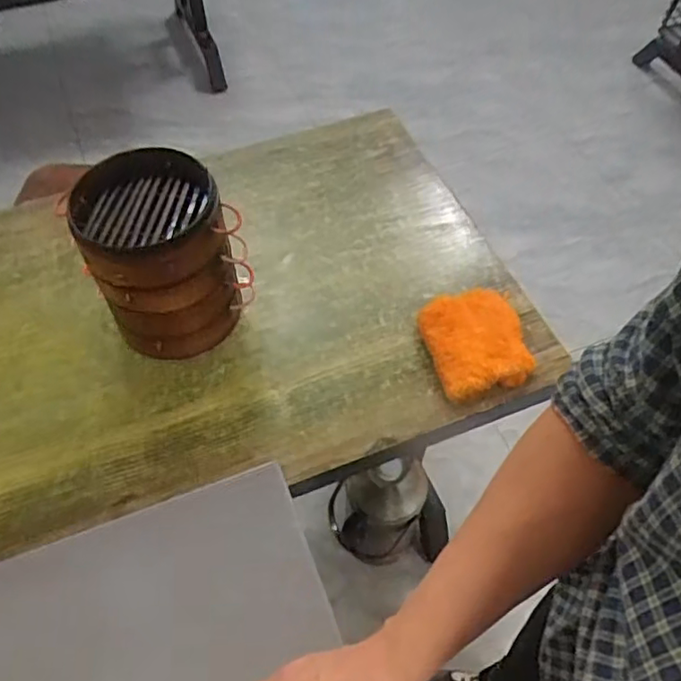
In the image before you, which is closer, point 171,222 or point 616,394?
point 616,394

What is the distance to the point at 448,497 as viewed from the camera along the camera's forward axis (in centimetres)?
149.9

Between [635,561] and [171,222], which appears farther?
[171,222]

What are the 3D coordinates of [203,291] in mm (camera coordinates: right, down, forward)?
(-168, -60, 768)

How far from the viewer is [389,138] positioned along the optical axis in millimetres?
1114

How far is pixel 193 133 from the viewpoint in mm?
2531

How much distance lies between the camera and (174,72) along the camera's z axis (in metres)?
2.268

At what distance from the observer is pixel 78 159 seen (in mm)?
2189

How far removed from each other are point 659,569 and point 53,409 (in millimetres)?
702

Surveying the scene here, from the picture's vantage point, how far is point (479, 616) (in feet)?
1.404

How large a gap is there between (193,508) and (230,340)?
11.01 inches

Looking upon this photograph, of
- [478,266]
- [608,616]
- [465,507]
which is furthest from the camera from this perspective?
[465,507]

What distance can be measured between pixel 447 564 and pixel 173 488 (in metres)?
0.401

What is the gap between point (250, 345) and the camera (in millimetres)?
844

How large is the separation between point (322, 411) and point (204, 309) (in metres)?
0.198

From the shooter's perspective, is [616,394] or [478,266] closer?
[616,394]

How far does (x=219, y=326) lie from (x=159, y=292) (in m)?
0.121

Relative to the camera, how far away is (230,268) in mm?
802

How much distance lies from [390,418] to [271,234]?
35.7 centimetres

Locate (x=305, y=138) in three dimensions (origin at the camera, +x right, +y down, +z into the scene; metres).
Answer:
(-0.061, -0.347, 1.070)

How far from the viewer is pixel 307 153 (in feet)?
3.494

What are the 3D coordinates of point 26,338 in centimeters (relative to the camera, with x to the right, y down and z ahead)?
(-42.6, -0.3, 84.5)

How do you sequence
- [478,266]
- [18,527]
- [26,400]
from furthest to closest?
[478,266]
[26,400]
[18,527]
